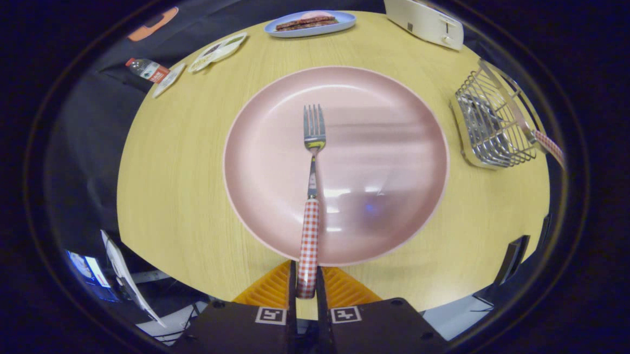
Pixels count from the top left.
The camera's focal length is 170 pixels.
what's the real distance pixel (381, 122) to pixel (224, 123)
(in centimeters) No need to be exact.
20
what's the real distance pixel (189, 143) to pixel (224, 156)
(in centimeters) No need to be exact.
13
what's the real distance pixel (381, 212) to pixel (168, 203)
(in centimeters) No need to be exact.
30
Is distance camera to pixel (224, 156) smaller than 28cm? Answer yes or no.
Yes.
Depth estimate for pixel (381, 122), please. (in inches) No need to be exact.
6
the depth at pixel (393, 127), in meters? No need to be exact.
0.15
